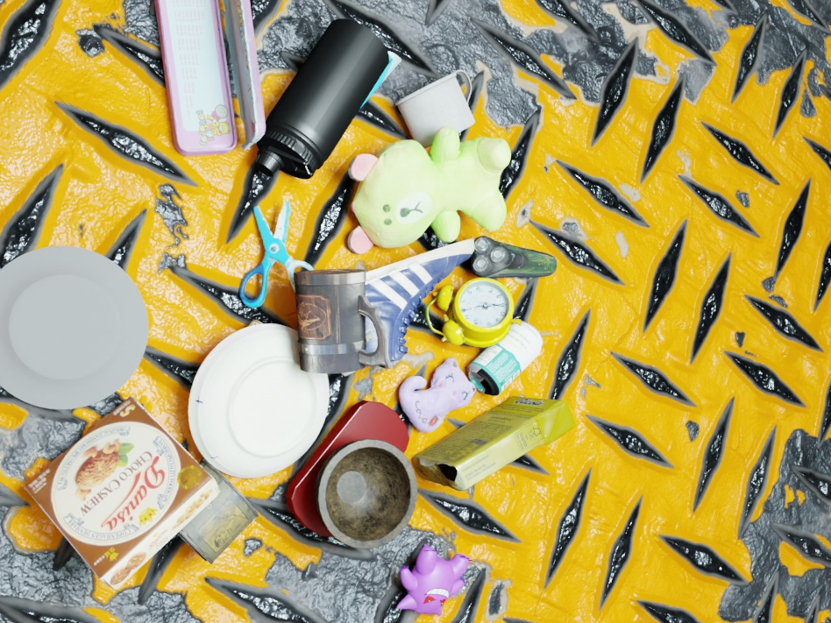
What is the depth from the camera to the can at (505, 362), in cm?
105.7
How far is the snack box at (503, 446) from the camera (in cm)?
100.5
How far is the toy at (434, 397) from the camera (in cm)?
102.7
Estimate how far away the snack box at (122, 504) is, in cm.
83.5
